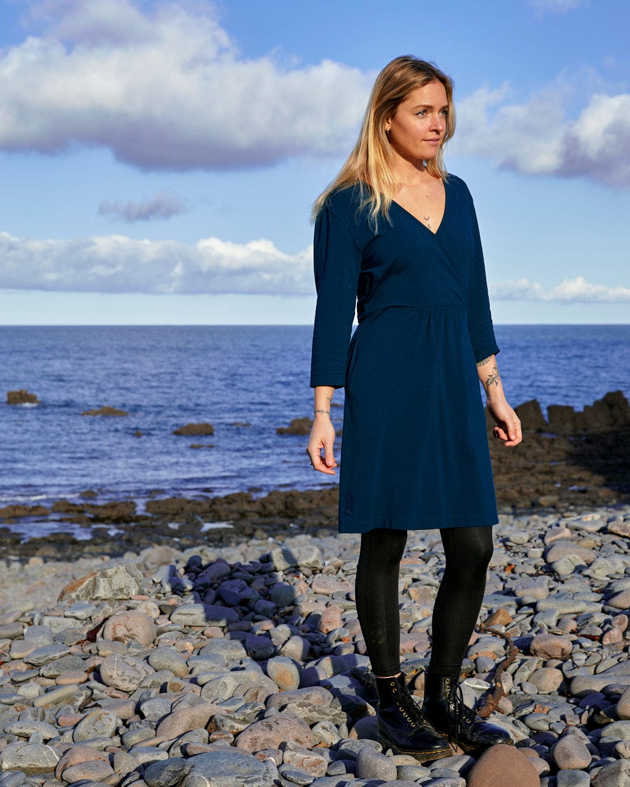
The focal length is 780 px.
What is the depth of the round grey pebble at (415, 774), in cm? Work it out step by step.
Edges: (397, 773), (430, 773)
Real size ≈ 10.9 cm
Apparent size = 430 − 397 = 33 px
Depth = focal length × real size / apparent size = 780 × 10.9 / 33 = 257.6 cm
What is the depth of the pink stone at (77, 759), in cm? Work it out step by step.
Edges: (55, 773), (113, 769)
Real size ≈ 20.6 cm
Apparent size = √((113 − 55)² + (773 − 769)²) = 58 px
Depth = focal length × real size / apparent size = 780 × 20.6 / 58 = 277.0 cm
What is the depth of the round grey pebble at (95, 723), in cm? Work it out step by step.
Edges: (74, 729), (118, 724)
Real size ≈ 17.8 cm
Apparent size = √((118 − 74)² + (729 − 724)²) = 44 px
Depth = focal length × real size / apparent size = 780 × 17.8 / 44 = 315.5 cm
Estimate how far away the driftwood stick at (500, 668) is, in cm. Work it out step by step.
Edges: (493, 626), (483, 718)
Real size ≈ 38.0 cm
Apparent size = √((493 − 483)² + (718 − 626)²) = 93 px
Depth = focal length × real size / apparent size = 780 × 38.0 / 93 = 318.7 cm
